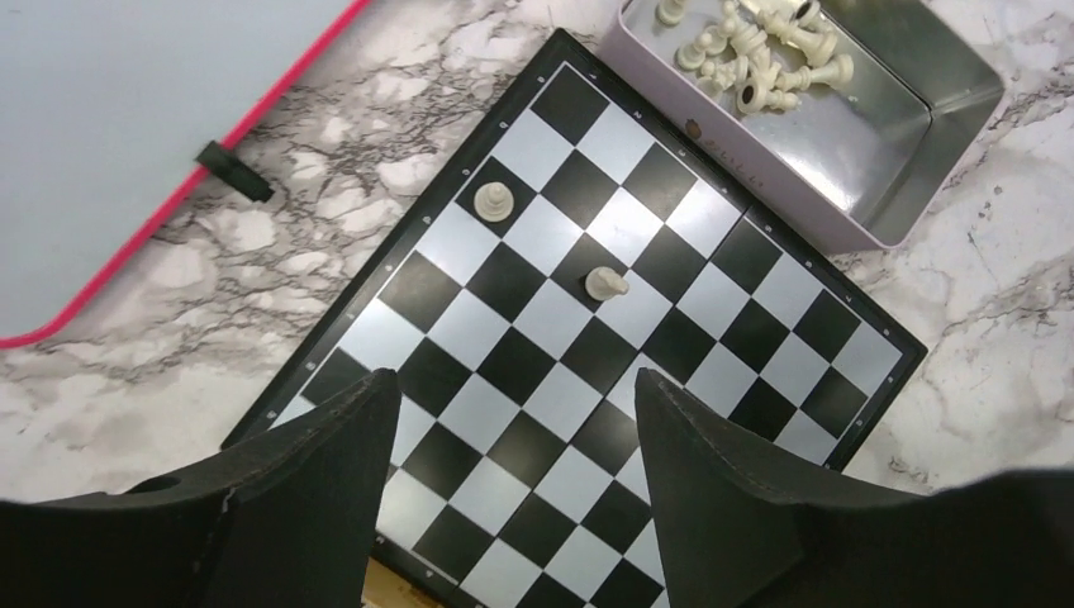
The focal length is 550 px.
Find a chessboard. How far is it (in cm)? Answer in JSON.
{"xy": [516, 519], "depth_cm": 29.4}
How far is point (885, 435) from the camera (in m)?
0.34
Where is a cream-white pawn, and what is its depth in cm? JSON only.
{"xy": [833, 75], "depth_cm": 31.0}
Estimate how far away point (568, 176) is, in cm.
29.2
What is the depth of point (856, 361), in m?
0.32
